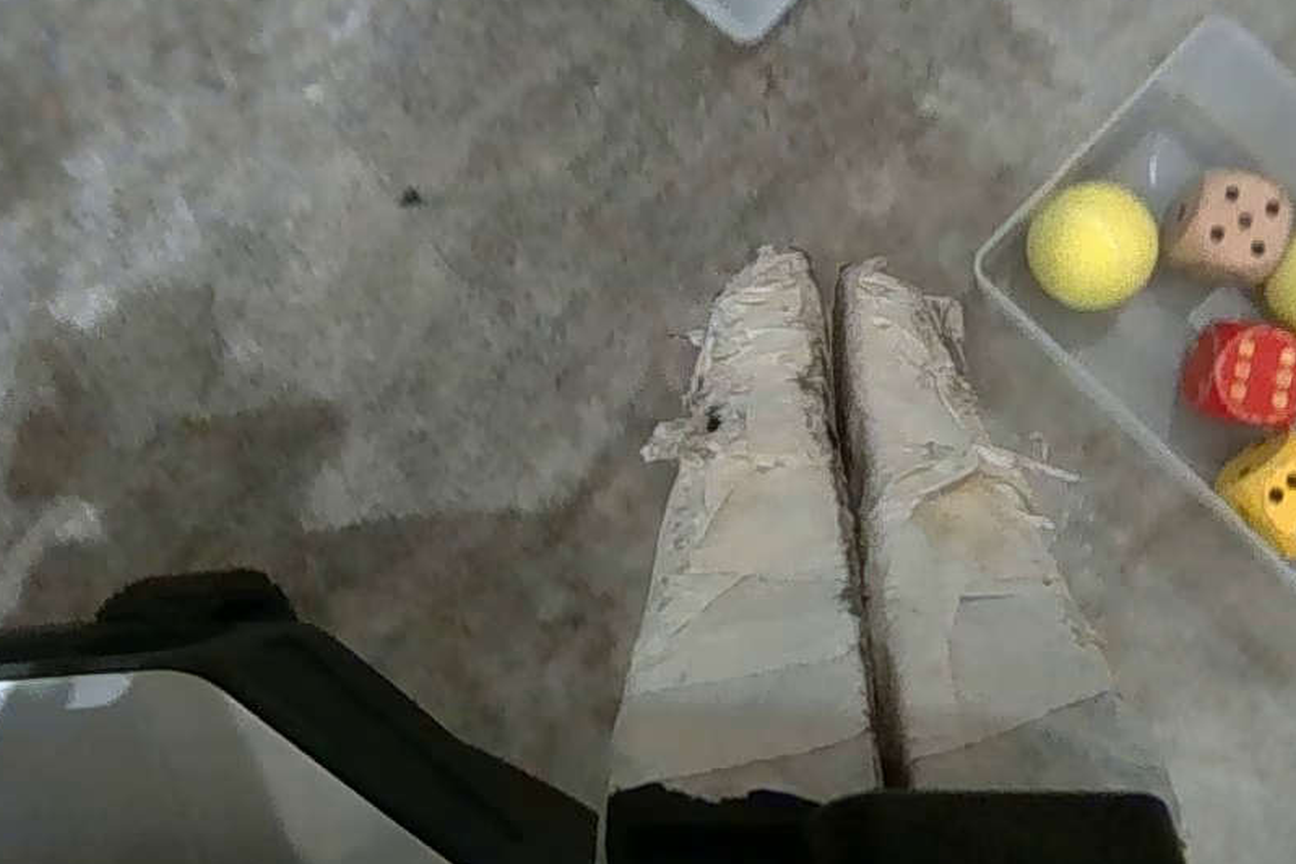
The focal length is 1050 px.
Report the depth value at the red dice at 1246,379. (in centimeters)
51.5 centimeters
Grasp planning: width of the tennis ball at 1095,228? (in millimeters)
61 millimeters
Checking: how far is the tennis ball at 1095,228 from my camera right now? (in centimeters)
50.9 centimeters
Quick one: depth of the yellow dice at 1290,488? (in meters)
0.509 meters
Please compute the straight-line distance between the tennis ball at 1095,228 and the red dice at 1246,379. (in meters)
0.107 meters
